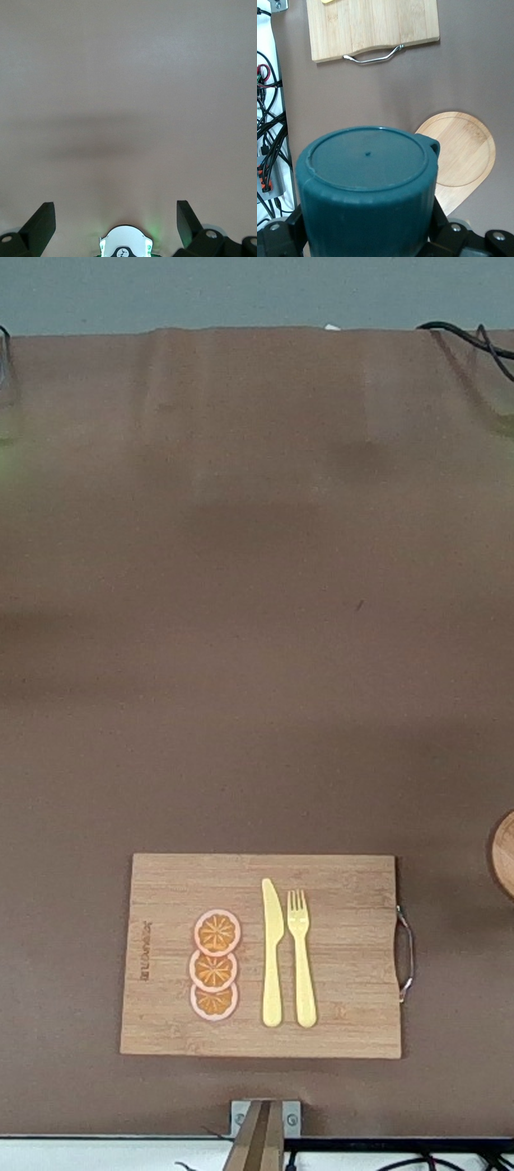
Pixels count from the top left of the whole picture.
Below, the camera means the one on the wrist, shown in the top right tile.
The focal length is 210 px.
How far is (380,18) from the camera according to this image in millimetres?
367

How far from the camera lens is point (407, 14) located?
0.36 meters

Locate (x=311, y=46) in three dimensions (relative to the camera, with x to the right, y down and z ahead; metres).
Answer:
(-0.143, -0.157, 0.399)

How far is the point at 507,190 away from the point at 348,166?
344 millimetres

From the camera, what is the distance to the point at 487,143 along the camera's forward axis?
34.1 cm

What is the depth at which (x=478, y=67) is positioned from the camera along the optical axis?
13.72 inches

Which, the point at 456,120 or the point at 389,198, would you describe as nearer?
the point at 389,198

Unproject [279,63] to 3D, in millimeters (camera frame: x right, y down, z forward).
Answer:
(-227, -138, 442)

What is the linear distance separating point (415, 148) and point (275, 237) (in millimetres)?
83

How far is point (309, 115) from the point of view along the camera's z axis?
1.393 ft

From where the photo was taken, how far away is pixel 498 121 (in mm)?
345

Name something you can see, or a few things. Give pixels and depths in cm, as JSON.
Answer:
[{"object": "cup", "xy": [365, 192], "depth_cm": 8.6}, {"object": "cutting board", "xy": [371, 27], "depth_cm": 37.0}]

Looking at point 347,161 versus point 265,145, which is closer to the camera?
point 347,161

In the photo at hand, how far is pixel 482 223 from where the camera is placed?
35.8 cm

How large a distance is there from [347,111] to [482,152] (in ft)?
0.83

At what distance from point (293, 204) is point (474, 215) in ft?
1.21

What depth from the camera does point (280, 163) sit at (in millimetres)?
445

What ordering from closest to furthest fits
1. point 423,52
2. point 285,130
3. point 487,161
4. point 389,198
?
point 389,198, point 487,161, point 423,52, point 285,130
